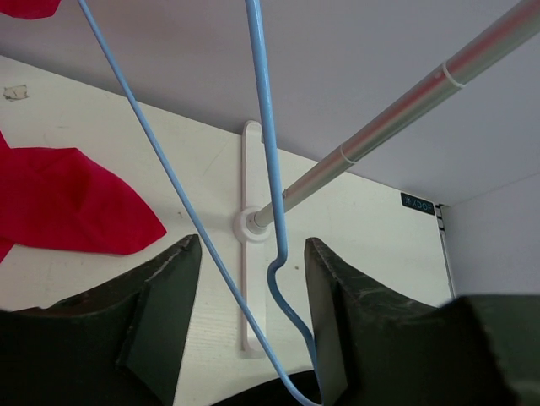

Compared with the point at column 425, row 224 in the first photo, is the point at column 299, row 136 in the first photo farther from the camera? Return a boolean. False
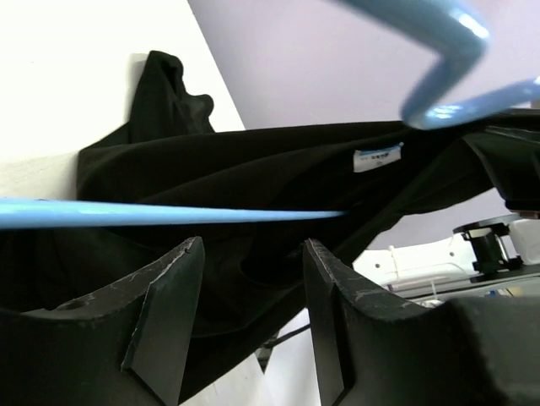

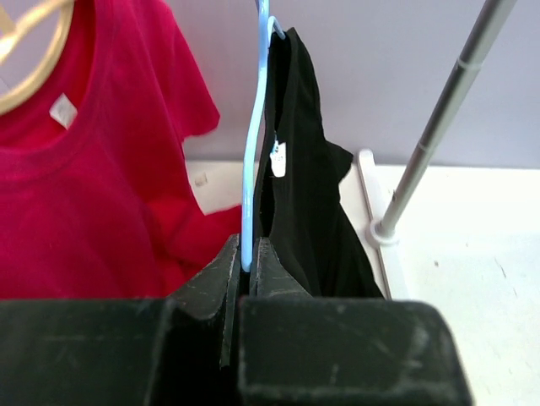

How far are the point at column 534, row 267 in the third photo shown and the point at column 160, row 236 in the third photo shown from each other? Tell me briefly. 64.0 centimetres or so.
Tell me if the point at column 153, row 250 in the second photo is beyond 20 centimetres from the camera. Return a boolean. True
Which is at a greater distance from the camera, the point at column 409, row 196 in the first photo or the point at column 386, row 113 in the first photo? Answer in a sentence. That would be the point at column 409, row 196 in the first photo.
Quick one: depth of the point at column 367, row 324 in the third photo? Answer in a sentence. The depth is 3.2 centimetres.
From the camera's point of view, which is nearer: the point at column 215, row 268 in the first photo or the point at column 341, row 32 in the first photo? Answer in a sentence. It looks like the point at column 341, row 32 in the first photo is nearer.
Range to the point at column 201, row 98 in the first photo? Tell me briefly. Roughly 52.6 centimetres.
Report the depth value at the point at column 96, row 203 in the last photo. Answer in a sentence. The point at column 96, row 203 in the last photo sits about 32.3 centimetres away.
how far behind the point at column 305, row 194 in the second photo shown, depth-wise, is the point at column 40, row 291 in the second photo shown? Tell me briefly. Approximately 3.2 centimetres.
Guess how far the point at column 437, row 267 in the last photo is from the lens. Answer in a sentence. The depth is 57.3 centimetres.
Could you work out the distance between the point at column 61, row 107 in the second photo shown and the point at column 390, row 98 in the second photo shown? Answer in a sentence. That's roughly 57.4 centimetres.
